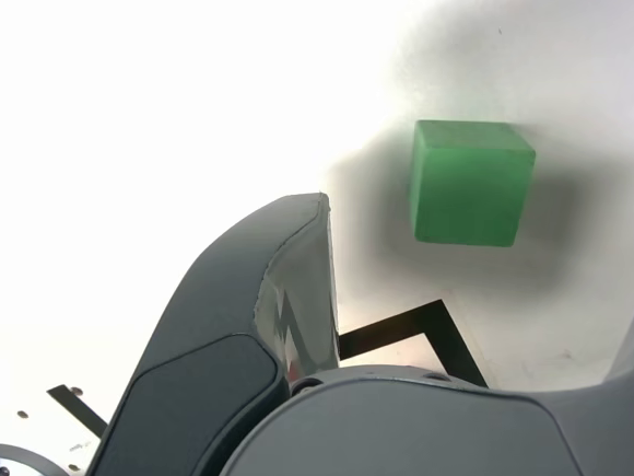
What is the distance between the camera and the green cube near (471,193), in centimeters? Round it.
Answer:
16 cm
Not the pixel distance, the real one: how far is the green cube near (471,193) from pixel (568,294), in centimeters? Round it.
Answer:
11 cm
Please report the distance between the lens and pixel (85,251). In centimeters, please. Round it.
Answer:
25 cm
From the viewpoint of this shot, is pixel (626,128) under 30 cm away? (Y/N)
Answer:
Y
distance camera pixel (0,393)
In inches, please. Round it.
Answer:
13 in
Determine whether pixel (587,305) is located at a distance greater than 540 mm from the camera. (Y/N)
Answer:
N
